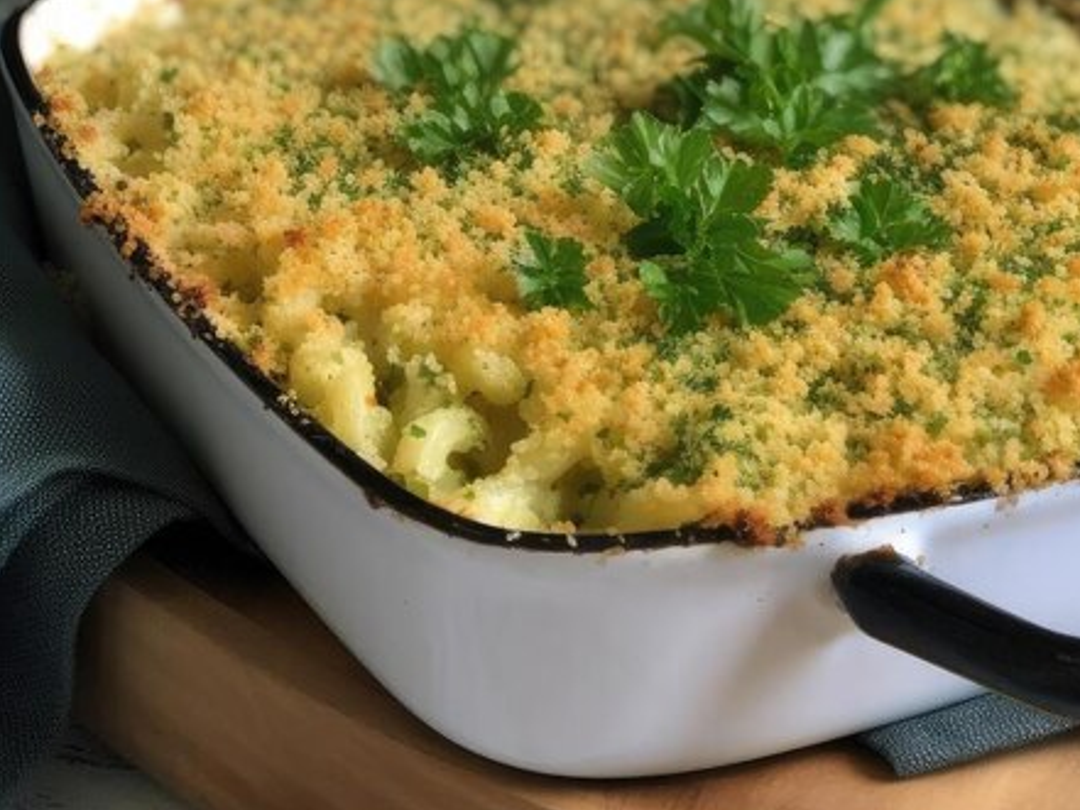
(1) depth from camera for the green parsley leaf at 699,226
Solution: 52.2 cm.
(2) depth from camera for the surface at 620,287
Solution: 51.7 cm.
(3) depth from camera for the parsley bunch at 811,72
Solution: 57.8 cm.
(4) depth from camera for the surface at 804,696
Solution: 48.0 cm.
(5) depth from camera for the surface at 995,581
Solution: 48.1 cm.
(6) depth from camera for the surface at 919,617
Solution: 46.0 cm.
